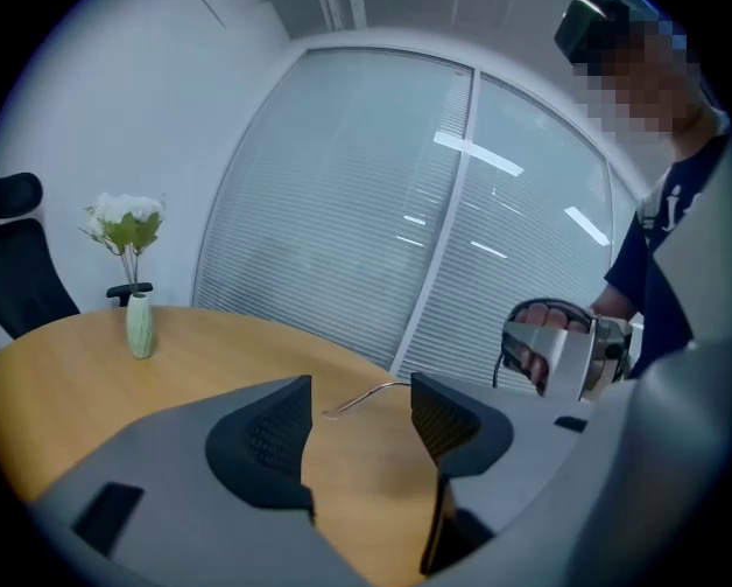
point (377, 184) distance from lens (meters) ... 0.625
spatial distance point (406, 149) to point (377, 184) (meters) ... 0.210
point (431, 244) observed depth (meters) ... 0.621
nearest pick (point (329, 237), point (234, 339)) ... point (234, 339)
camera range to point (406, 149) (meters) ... 0.600
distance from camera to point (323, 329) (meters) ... 0.684
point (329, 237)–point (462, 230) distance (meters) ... 0.514
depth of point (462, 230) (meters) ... 0.604
